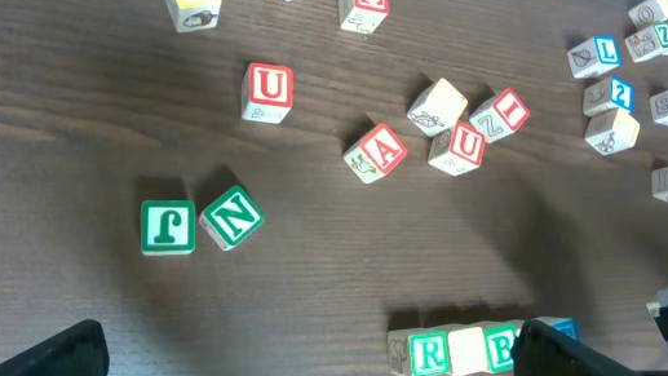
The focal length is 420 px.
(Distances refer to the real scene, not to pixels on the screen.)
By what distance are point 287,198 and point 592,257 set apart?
0.996ft

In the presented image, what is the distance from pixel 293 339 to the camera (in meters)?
0.285

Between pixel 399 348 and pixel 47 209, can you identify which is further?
pixel 399 348

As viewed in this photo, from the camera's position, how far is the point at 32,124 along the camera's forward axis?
9.89 inches

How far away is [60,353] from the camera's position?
7.5 centimetres

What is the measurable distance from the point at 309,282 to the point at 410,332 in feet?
0.262

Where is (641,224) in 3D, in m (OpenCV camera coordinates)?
(0.314, 0.037, 0.447)

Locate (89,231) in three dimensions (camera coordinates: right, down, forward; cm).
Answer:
(-15.3, 2.7, 25.1)

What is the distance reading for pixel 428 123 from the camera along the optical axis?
0.352m

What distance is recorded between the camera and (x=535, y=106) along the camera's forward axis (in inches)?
16.74

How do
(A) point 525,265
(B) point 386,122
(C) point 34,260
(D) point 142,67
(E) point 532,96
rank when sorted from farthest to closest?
(E) point 532,96, (A) point 525,265, (B) point 386,122, (D) point 142,67, (C) point 34,260

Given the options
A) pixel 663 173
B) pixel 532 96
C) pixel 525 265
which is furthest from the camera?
pixel 663 173

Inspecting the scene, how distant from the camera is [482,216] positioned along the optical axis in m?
0.371

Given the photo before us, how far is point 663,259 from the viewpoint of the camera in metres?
0.449

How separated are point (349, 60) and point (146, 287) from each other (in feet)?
0.771

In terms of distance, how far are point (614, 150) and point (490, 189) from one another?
15.5 centimetres

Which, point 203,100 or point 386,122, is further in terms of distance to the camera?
point 386,122

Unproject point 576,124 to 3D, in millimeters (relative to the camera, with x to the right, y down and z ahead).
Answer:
(246, -64, 442)

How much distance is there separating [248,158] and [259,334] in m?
0.122

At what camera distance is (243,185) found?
0.295 m

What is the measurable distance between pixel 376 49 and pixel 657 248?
0.356m

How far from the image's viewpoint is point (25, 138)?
24.8 cm

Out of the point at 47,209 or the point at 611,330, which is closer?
the point at 47,209
